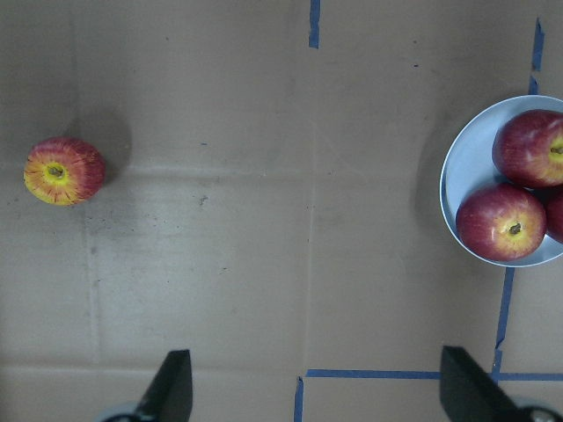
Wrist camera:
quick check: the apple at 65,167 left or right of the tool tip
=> Left, that's it.
